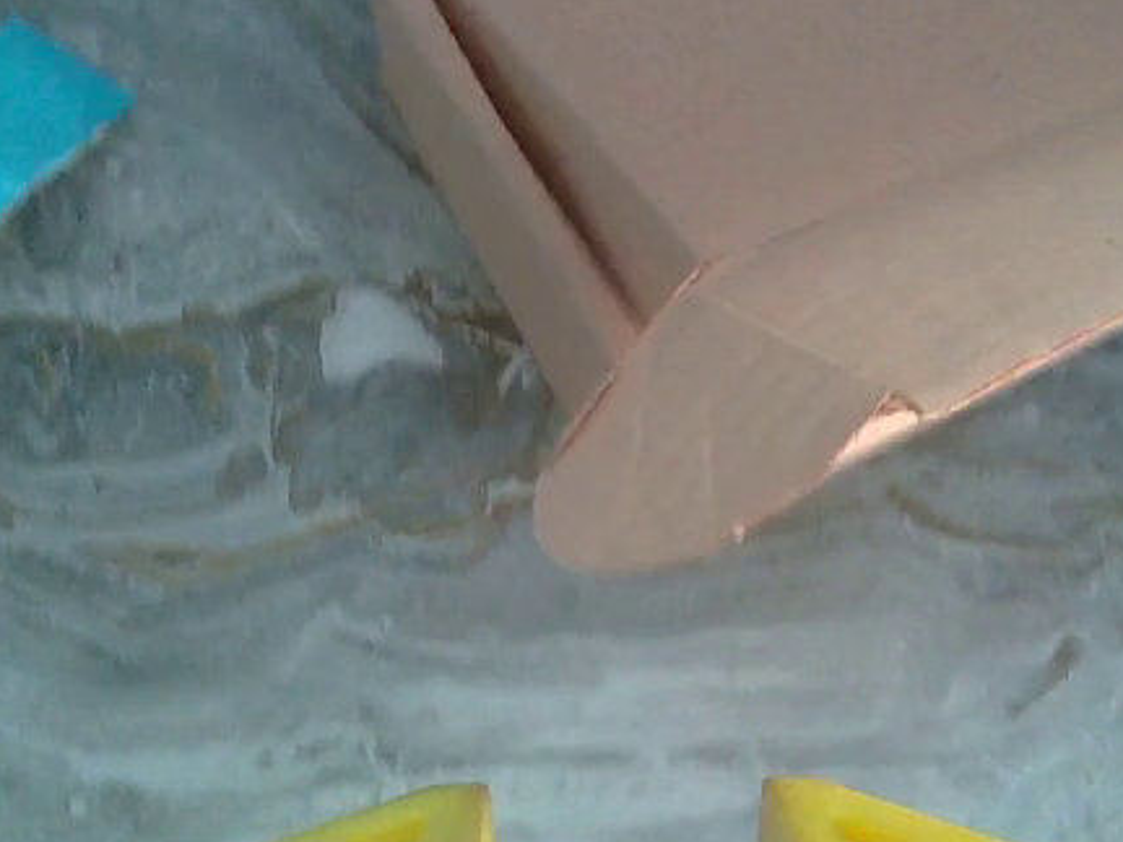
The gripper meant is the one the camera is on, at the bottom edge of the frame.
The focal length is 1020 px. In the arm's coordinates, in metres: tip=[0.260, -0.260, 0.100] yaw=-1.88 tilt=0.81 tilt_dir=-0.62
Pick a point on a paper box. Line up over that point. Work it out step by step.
Paper box: at (885, 92)
Going straight down, the gripper lands at: (469, 812)
Error right in the picture ≈ 0.035 m
Error up in the picture ≈ 0.088 m
Picture right, in the arm's axes = (cos(yaw), sin(yaw)) = (cos(-1.88), sin(-1.88)) = (-0.304, -0.953)
Picture up, in the arm's axes = (-sin(yaw), cos(yaw)) = (0.953, -0.304)
Move = error right × picture right + error up × picture up = 0.035 × (-0.304, -0.953) + 0.088 × (0.953, -0.304) = (0.073, -0.060) m
Goal = tip + move = (0.260, -0.260) + (0.073, -0.060) = (0.333, -0.320) m
Length of the move = √(0.073² + (-0.060)²) = 0.094 m
Lined up before moving (within 0.02 m)? 0.094 ≥ 0.02, so no
